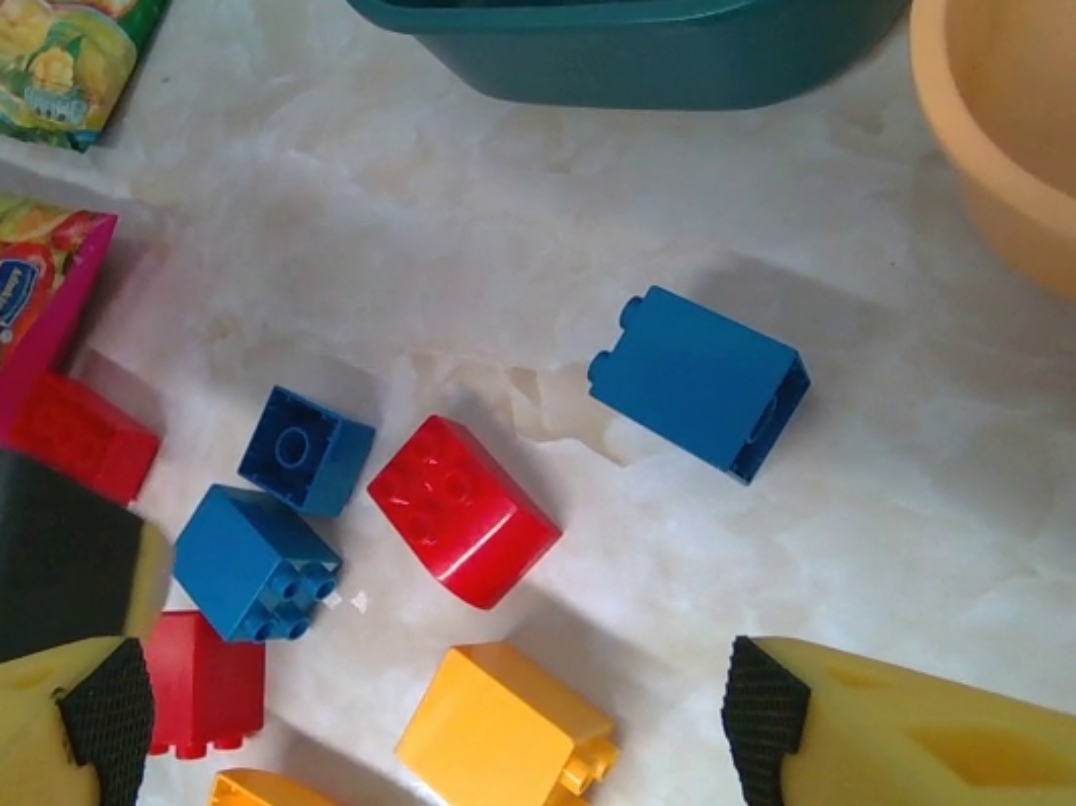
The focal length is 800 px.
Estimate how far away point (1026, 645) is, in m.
0.169
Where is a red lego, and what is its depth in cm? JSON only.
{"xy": [450, 501], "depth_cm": 22.3}
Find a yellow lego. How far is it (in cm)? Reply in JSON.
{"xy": [501, 738], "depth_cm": 18.8}
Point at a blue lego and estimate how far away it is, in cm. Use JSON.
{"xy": [689, 373], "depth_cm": 18.6}
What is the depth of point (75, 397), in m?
0.314
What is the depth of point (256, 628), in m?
0.235
